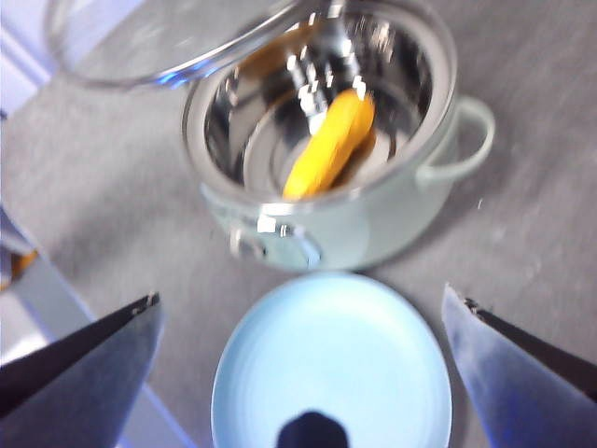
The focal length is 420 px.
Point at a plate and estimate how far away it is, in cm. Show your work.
Pixel: (331, 365)
Edge pixels: (219, 360), (444, 360)
Size in pixels = 444 - 219 = 225 px
True size ≈ 19.7 cm
Depth = focal length · true size / size in pixels = 420 · 19.7 / 225 = 36.8 cm
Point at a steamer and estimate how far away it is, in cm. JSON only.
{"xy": [373, 225], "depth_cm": 33.2}
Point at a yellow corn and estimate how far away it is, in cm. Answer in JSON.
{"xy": [328, 142], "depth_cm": 38.6}
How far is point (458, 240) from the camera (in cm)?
39.8
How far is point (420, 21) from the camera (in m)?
0.357
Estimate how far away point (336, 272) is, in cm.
39.8
